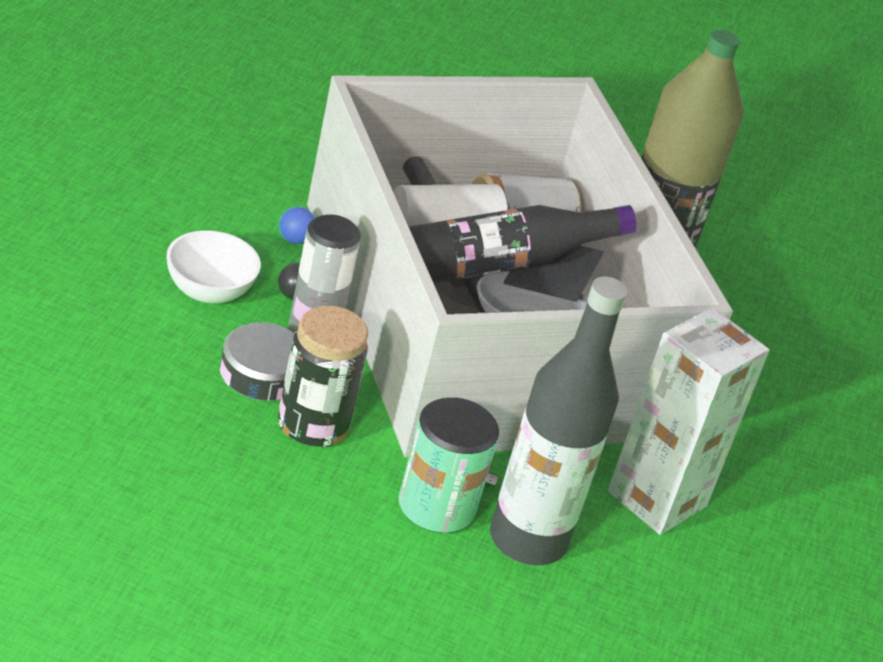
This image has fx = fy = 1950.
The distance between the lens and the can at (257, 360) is 1.9m.
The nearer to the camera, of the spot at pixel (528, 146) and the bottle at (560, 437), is the bottle at (560, 437).
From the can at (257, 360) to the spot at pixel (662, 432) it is 0.4m.
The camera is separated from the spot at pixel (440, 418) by 1.8m.
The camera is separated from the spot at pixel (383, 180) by 1.9m.
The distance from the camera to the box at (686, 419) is 1.8m.
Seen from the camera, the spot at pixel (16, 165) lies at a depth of 2.1m.
